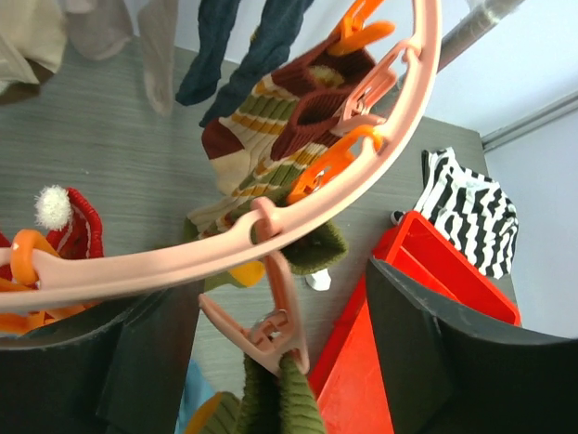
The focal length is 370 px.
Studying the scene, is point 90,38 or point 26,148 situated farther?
point 90,38

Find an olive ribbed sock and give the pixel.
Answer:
[284,404]

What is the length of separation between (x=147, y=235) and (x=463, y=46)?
1.329ft

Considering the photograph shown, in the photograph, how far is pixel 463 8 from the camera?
53.6cm

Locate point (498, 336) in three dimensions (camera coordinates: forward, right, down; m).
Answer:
(0.068, 0.040, 0.023)

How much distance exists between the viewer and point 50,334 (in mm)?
71

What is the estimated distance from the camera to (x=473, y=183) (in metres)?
0.769

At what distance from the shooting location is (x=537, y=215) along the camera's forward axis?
0.793 m

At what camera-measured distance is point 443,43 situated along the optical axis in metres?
0.324

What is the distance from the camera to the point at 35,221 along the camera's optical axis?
0.416 m

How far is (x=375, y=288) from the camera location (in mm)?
132

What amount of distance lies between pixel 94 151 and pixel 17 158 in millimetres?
82

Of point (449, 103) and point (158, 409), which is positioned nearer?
point (158, 409)

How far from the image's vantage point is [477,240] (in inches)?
27.73

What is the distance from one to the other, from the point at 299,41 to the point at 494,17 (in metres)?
0.343

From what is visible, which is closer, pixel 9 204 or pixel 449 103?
pixel 9 204

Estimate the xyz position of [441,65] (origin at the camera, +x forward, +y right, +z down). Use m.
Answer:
(0.340, 0.143, -0.142)

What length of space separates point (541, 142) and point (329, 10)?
0.589 metres
